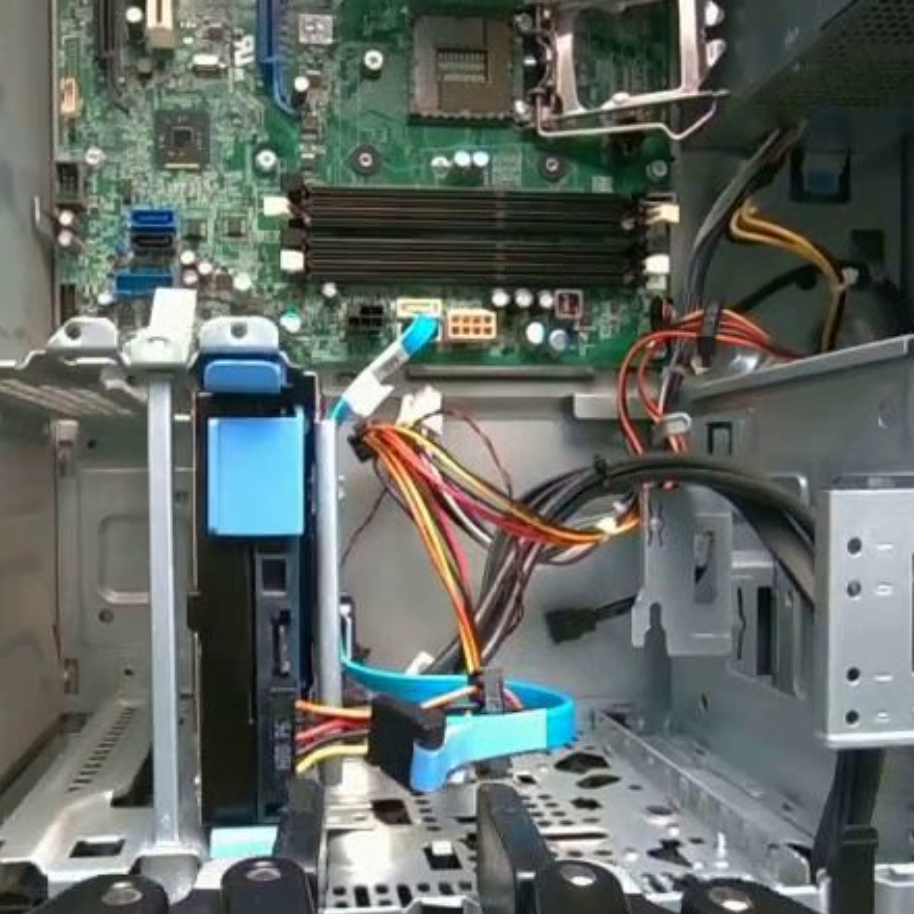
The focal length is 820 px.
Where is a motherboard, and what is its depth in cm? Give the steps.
Pixel: (320, 160)
Opposite edges: (57, 182), (667, 182)
Size in the image = 667 - 57 = 610 px
True size: about 24.4 cm
Depth = focal length * true size / size in the image = 820 * 24.4 / 610 = 32.8 cm
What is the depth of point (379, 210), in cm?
32.2
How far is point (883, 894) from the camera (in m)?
0.189
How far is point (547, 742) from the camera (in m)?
0.167
